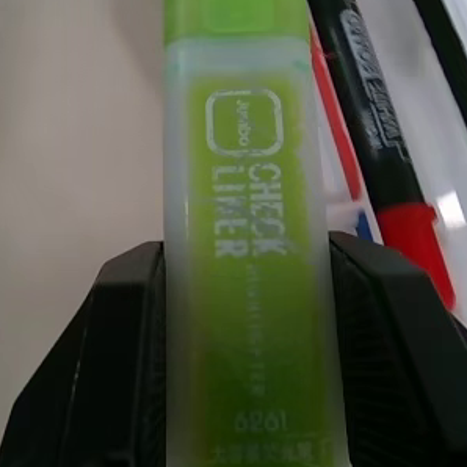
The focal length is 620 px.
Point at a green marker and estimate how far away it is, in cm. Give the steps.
Pixel: (256, 448)
Edge pixels: (167, 226), (325, 224)
Apparent size = sqrt((325 - 167)^2 + (226 - 224)^2) = 158 px
Real size ≈ 2.2 cm
Depth = focal length * real size / apparent size = 620 * 2.2 / 158 = 8.6 cm
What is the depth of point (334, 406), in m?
0.081
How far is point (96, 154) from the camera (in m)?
0.204
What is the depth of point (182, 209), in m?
0.088
